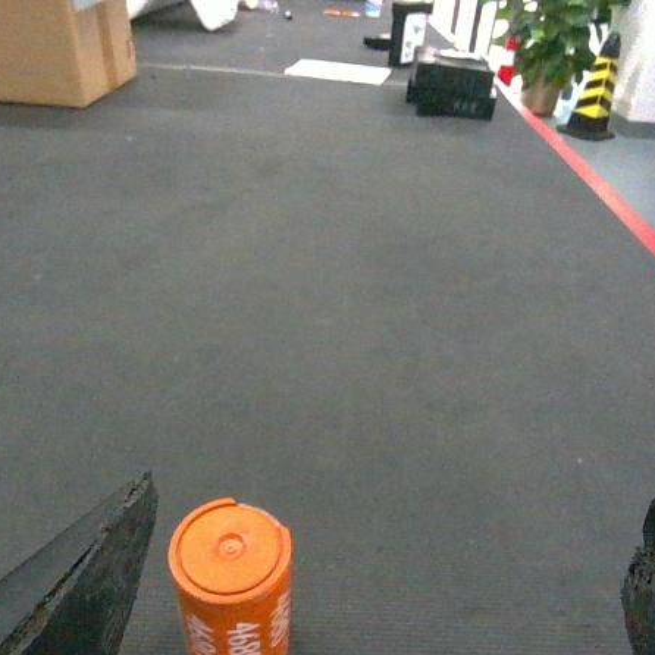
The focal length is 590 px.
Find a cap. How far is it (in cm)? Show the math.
Location: (232, 595)
Edges: (176, 596), (291, 596)
Size in the image = 291 - 176 = 115 px
Real size ~ 4.4 cm
Distance from the camera = focal length * real size / size in the image = 590 * 4.4 / 115 = 22.6 cm
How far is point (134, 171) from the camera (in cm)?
75.4
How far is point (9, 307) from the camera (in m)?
0.481
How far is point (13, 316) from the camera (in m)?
0.471
